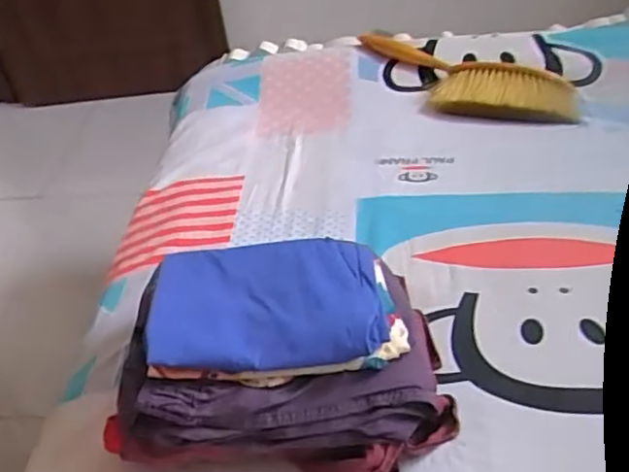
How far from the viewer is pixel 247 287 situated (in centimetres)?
61.6

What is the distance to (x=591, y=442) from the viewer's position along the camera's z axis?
613 millimetres

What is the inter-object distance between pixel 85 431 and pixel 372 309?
0.345 m

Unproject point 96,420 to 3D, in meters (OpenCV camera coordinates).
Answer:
(-0.236, 0.199, 0.707)

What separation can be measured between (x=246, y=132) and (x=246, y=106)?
55 millimetres

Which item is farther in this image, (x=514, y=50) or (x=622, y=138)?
(x=514, y=50)

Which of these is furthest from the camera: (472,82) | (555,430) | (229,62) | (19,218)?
(19,218)

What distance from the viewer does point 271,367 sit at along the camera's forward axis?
56.8cm

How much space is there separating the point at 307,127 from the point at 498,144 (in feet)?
1.027

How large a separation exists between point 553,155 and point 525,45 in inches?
13.30

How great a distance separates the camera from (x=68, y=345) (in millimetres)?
1533

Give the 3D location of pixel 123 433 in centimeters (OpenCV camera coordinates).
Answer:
(-17.5, 18.1, 59.9)

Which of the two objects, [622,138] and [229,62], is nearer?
[622,138]

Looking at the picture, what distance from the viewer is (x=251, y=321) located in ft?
1.925

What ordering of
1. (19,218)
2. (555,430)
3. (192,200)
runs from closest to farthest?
1. (555,430)
2. (192,200)
3. (19,218)

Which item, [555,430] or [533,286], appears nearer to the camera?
[555,430]

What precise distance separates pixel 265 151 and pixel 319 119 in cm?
10.9

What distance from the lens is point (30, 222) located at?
82.96 inches

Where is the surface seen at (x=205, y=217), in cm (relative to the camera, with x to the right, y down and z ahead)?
(-15.7, -2.7, 93.6)

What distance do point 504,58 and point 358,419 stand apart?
2.589 ft

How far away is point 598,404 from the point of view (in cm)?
64.1

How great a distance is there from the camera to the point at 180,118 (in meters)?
1.169

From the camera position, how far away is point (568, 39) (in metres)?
1.206
